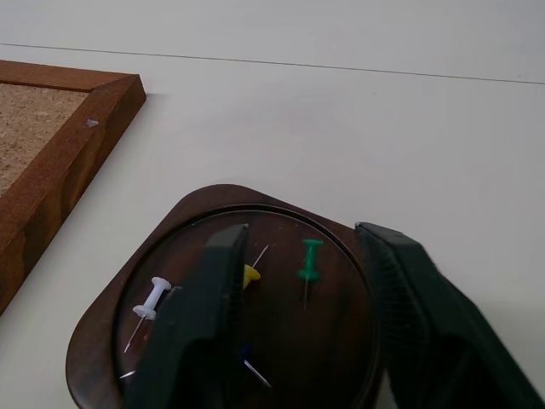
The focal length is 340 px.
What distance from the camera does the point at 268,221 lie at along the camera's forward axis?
0.135 meters

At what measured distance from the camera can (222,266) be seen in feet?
0.238

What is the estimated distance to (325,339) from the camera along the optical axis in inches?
4.18

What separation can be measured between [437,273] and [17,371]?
127mm

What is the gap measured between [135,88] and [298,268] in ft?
0.438

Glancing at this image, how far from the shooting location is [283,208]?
0.136 m

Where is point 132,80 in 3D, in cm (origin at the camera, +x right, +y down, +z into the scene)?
(-7.5, -6.7, 17.9)

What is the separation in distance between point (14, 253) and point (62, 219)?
0.89 inches

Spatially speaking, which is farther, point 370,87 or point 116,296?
point 370,87

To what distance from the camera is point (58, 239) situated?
0.443 ft

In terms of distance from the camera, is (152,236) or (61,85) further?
(61,85)

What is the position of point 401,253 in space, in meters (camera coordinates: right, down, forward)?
(0.029, 0.011, 0.073)

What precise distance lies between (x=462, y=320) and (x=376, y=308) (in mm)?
27

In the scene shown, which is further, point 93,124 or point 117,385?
point 93,124

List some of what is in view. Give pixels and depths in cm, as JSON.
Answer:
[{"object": "dark reddish-brown tray", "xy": [95, 339], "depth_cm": 10.5}]

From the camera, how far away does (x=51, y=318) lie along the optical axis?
0.116 metres

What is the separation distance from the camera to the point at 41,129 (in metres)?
0.166

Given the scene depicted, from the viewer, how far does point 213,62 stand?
8.47 inches
